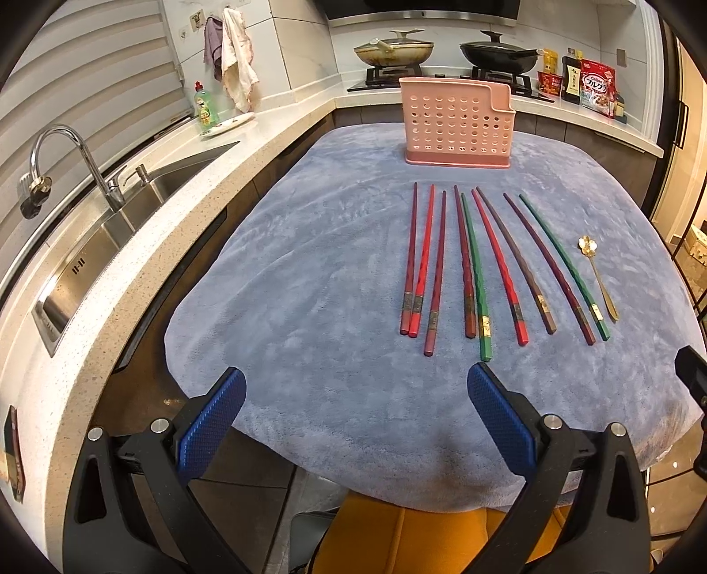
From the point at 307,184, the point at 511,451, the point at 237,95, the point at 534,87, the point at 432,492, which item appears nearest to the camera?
the point at 511,451

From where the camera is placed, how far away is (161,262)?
0.904 ft

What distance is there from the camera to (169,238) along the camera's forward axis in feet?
0.94

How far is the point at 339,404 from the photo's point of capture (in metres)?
0.19

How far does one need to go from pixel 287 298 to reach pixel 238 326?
5.6 centimetres

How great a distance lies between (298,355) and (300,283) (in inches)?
3.17

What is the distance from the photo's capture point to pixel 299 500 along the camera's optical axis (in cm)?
64.2

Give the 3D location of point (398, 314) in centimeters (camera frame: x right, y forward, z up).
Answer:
(3.8, 23.1, -2.4)

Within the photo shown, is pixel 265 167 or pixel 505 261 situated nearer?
pixel 505 261

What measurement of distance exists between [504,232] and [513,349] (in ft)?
0.48

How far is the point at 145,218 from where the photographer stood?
59.9cm

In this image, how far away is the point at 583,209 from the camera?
291mm

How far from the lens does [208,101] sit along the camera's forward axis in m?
0.75

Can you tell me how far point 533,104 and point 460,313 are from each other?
0.83m

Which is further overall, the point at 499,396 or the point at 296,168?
the point at 296,168

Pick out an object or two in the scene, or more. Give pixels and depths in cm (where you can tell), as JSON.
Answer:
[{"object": "blue-grey fleece cloth", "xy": [309, 287], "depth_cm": 26.5}, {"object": "steel sink", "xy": [102, 230]}, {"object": "pink perforated utensil holder", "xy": [458, 124], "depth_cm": 34.1}]

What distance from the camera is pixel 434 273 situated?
254 mm

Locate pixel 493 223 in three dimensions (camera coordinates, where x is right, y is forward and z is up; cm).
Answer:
(16.7, 29.1, 7.6)
